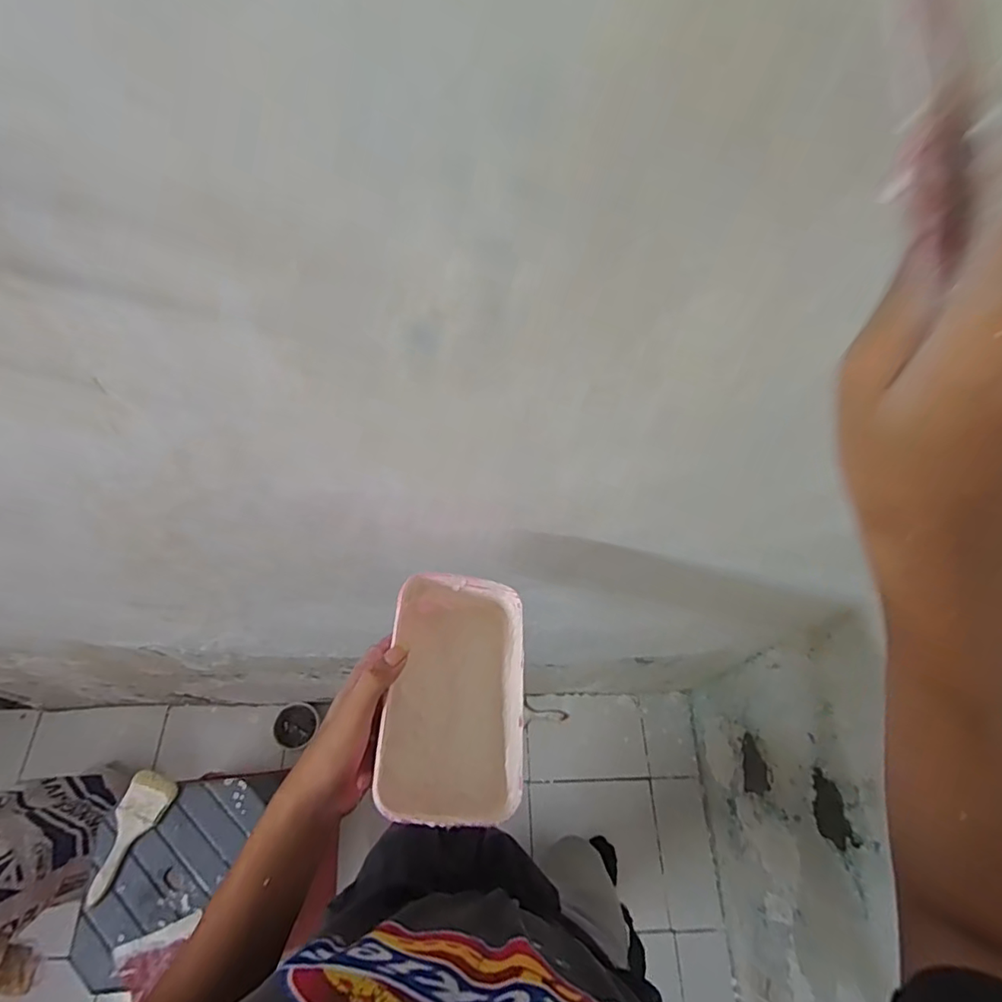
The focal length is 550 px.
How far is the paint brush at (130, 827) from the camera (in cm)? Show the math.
Opposite edges: (170, 779), (84, 909)
True size across the line of sight: about 24.2 cm
Apparent size = sqrt((170 - 84)^2 + (909 - 779)^2) = 156 px
Depth = focal length * true size / apparent size = 550 * 24.2 / 156 = 85.3 cm
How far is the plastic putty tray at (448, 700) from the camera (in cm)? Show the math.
Opposite edges: (452, 575), (446, 828)
True size across the line of sight: about 21.3 cm
Apparent size = sqrt((452 - 446)^2 + (828 - 575)^2) = 253 px
Depth = focal length * true size / apparent size = 550 * 21.3 / 253 = 46.3 cm
